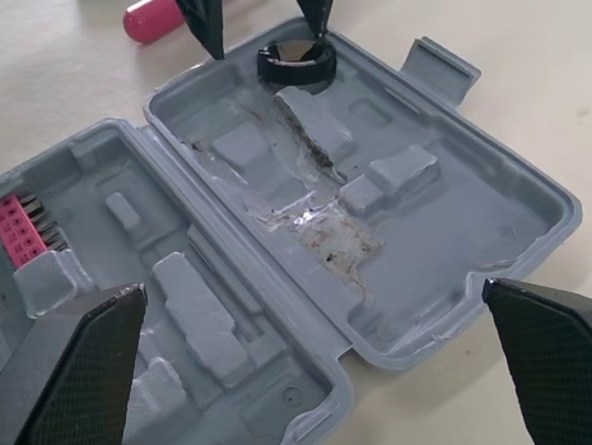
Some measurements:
Between pixel (455, 154) and pixel (332, 342), the more distant from the lens is pixel (455, 154).
From where the picture was taken, pixel (430, 196) is about 24.0 centimetres away.
With pixel (150, 394) set to zero depth, pixel (271, 242) sits at 3.9 centimetres.
For pixel (317, 149) versus pixel (283, 440), closer to the camera is pixel (283, 440).
Pixel (430, 196) and pixel (150, 394) sit about 15.2 centimetres from each other.
In the real scene, pixel (455, 154) and pixel (317, 149) are separated by 6.7 centimetres, point to point.
